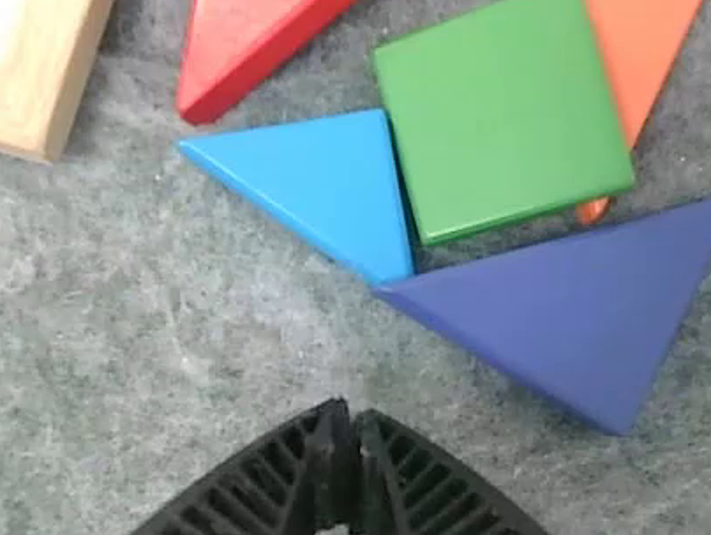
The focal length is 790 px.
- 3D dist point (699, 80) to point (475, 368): 6.7 cm
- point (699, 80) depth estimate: 14.4 cm
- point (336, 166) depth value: 13.0 cm
